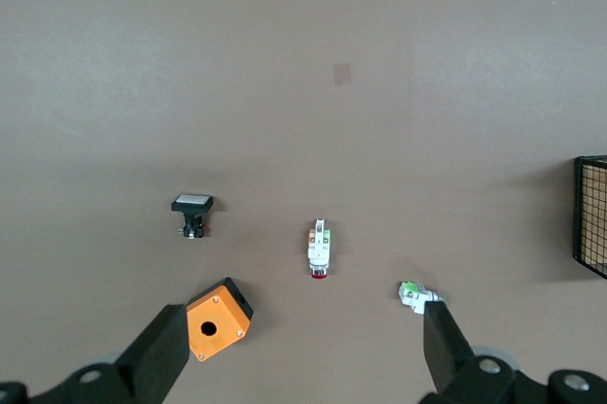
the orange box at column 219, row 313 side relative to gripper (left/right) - Left.
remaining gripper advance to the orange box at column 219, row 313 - 356mm.
